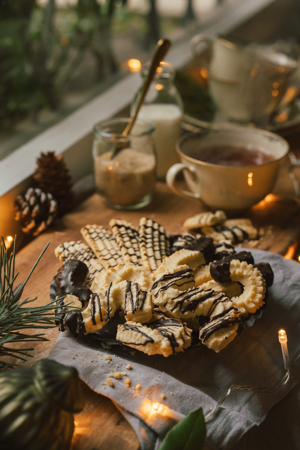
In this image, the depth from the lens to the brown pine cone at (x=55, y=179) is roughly 62 cm.
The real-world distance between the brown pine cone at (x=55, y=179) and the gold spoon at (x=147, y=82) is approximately 13 cm.
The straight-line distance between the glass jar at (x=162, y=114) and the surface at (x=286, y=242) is 19 cm.
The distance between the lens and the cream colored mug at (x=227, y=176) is 59 cm.
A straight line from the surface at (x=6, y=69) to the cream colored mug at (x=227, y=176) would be 28 cm long.
